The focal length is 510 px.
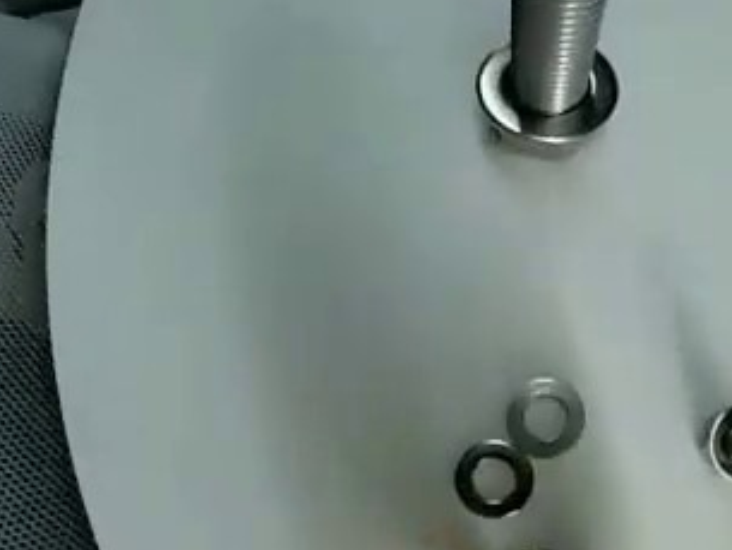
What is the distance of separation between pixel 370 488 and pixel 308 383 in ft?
0.11

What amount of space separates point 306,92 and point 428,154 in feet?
0.16

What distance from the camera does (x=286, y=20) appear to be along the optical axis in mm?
174

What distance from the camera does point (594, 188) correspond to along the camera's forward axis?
126 millimetres

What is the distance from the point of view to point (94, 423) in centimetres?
15.6

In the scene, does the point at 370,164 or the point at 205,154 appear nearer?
the point at 370,164

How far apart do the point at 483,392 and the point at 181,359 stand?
9.2 centimetres

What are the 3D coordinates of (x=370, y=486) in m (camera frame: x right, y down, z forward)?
(-0.001, 0.053, 0.123)

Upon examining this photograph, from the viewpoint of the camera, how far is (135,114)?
0.18m

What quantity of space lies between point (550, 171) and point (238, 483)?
0.12m

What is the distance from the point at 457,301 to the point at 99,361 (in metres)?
0.12

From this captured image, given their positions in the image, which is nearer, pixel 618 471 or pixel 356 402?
pixel 618 471

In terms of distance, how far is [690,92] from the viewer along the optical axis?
0.412 feet

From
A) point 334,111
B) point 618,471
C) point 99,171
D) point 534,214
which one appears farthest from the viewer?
point 99,171

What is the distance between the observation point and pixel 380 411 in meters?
0.13

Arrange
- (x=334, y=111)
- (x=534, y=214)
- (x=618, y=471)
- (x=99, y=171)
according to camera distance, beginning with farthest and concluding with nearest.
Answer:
(x=99, y=171) → (x=334, y=111) → (x=534, y=214) → (x=618, y=471)

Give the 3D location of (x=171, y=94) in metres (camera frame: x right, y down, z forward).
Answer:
(-0.079, -0.071, 0.181)

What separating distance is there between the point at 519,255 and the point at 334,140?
0.217ft

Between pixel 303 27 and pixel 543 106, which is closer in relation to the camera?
pixel 543 106

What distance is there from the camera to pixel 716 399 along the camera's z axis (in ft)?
0.34

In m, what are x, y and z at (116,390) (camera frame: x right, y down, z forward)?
(-0.087, 0.033, 0.156)

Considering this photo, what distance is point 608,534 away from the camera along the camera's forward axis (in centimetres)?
10.3

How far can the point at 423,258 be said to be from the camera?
134 millimetres
